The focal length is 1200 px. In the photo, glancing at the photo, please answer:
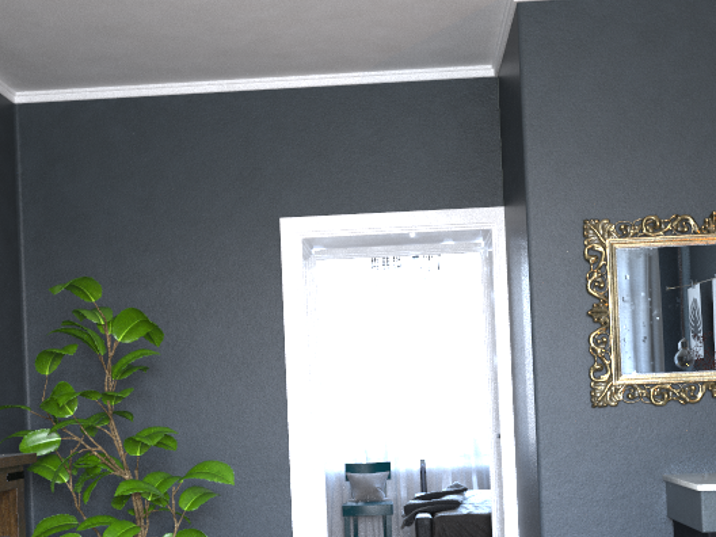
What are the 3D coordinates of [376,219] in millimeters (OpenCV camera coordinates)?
(92, -247, 6154)

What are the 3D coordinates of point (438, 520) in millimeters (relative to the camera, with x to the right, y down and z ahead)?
(533, 1658, 7825)

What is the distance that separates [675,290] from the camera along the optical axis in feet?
16.2

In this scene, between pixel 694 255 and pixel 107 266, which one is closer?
pixel 694 255

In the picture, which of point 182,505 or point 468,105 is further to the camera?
point 468,105

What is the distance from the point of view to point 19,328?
6162 mm

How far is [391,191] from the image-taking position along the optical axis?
6205 millimetres

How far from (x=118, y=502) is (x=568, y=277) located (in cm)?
218

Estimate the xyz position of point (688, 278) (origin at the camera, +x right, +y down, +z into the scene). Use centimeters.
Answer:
(135, 4, 494)

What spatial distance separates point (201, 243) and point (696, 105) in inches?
100

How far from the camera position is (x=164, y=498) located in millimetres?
4869

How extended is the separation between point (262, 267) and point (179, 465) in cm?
110

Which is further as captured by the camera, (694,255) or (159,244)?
(159,244)

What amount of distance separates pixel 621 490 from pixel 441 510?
330 centimetres

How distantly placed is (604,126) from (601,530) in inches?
65.4

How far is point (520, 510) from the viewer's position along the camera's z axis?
5.80 meters

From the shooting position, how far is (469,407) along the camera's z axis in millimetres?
10531

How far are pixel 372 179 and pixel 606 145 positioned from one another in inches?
59.7

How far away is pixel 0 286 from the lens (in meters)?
5.92

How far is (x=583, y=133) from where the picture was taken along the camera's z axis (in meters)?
5.04

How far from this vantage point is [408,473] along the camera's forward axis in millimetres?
10492
